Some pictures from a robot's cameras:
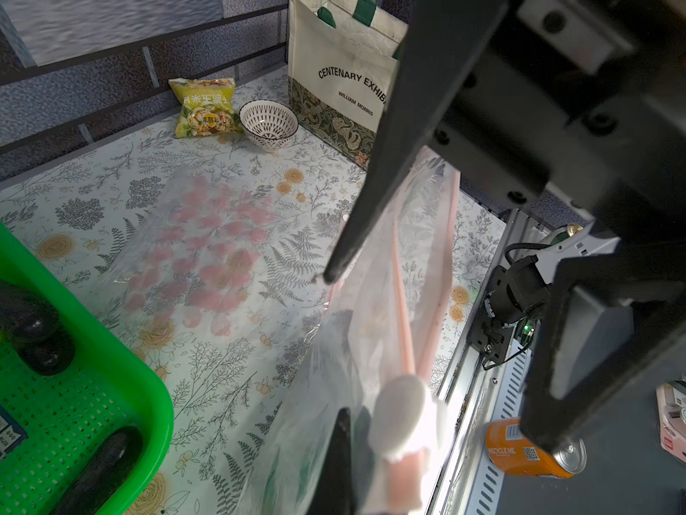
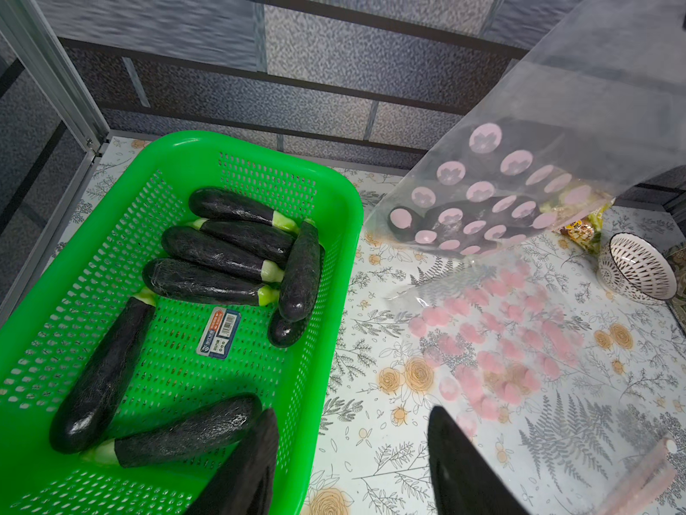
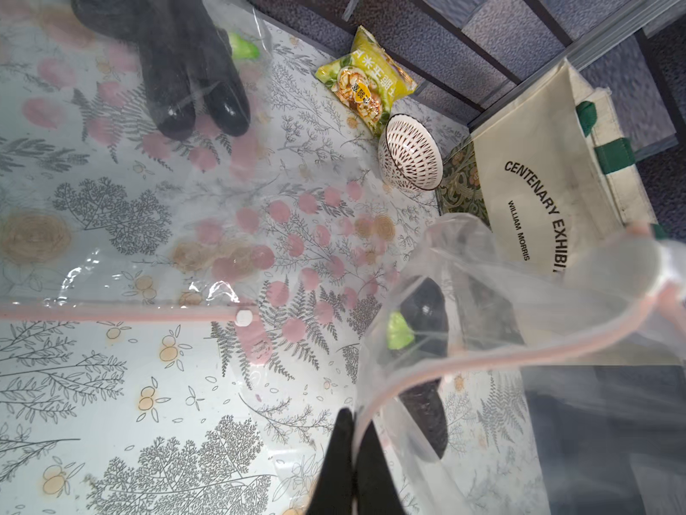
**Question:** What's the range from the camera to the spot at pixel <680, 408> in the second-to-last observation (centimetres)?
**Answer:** 41.3cm

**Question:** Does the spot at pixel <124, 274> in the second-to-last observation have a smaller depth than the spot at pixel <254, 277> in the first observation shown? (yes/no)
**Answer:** yes

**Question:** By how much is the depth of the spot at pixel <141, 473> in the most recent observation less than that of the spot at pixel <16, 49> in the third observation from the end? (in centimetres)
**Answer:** 18.2cm

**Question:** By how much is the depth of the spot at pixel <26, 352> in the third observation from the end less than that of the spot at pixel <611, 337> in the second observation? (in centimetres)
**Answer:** 13.0cm

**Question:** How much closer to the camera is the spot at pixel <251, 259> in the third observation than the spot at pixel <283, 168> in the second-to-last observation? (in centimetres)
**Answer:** 5.5cm

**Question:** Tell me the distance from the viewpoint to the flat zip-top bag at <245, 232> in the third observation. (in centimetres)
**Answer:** 31.3cm

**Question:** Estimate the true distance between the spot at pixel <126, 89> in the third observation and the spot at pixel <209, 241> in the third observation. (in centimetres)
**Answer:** 16.1cm

